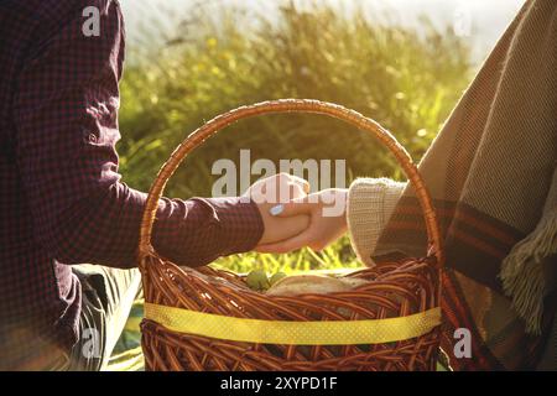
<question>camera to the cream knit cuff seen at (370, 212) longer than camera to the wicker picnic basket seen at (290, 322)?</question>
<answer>Yep.</answer>
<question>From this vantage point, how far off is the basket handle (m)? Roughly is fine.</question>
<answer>The depth is 1.7 metres.</answer>
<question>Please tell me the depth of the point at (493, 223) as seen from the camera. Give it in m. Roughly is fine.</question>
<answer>About 1.8 metres.</answer>
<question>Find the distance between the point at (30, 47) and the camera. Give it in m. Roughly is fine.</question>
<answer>Estimated at 1.7 metres.</answer>
